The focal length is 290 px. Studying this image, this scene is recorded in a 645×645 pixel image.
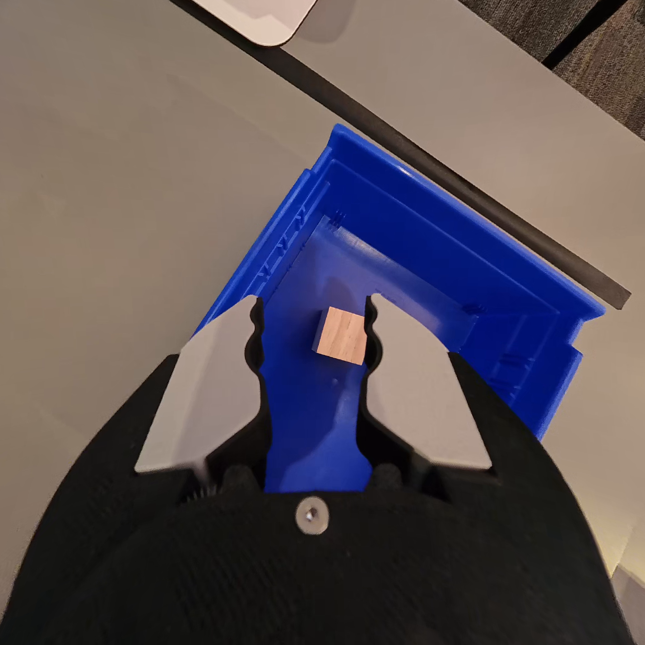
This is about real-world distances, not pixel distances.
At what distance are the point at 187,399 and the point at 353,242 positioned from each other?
0.755 feet

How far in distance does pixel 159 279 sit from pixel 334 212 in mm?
168

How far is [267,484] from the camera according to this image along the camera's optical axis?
0.265m

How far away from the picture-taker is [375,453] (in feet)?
0.244

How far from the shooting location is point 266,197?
0.267 meters

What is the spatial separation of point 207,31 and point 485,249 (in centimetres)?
31.8

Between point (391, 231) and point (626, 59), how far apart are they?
1.787 metres

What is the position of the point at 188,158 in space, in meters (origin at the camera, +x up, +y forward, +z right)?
(0.151, 0.258, -0.123)

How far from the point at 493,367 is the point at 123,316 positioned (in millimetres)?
318

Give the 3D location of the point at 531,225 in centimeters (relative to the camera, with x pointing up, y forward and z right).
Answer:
(10.2, 30.3, 21.7)

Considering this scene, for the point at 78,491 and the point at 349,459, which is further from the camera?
the point at 349,459

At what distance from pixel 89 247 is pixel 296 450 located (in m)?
0.257

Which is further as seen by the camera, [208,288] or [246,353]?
[208,288]

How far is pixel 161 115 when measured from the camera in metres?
0.255

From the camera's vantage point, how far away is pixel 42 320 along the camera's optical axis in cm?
24.2

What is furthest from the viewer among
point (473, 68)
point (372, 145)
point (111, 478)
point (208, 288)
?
point (473, 68)

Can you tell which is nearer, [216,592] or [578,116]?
[216,592]

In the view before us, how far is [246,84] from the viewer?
0.265 m

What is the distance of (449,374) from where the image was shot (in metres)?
0.087

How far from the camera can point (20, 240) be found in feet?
0.784

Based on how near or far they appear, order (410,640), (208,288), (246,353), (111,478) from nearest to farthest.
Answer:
1. (410,640)
2. (111,478)
3. (246,353)
4. (208,288)

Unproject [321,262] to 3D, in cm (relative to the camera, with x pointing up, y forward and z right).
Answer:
(5.7, 27.1, -0.1)

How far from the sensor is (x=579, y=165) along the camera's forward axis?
310 mm
